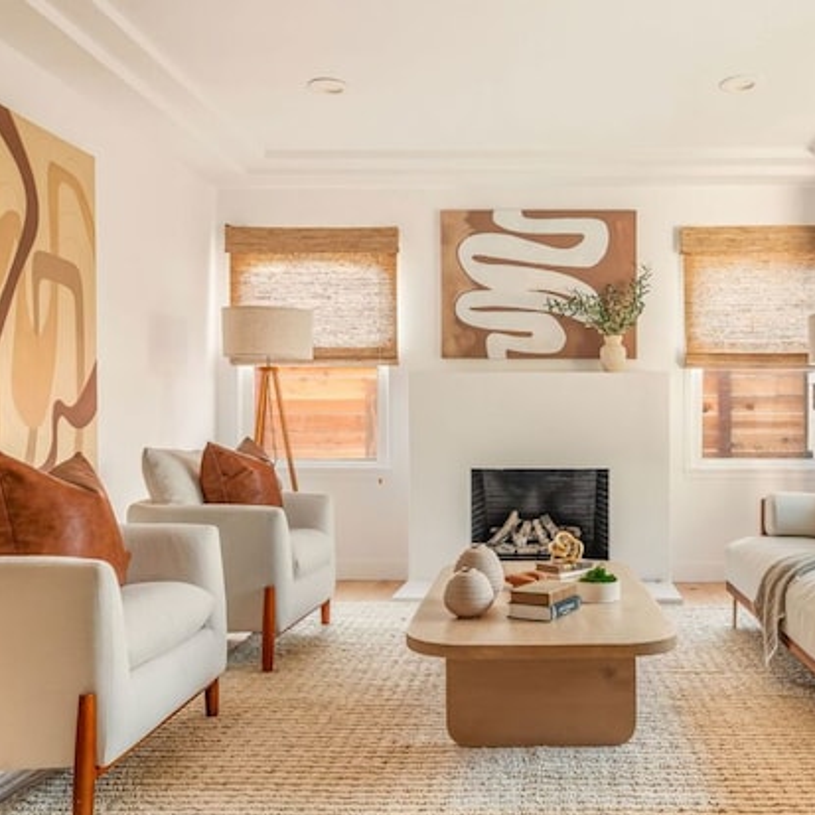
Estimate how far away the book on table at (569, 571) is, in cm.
320.0
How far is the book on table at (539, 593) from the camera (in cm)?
262.3
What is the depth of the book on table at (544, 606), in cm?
261.1
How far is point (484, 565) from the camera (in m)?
2.889
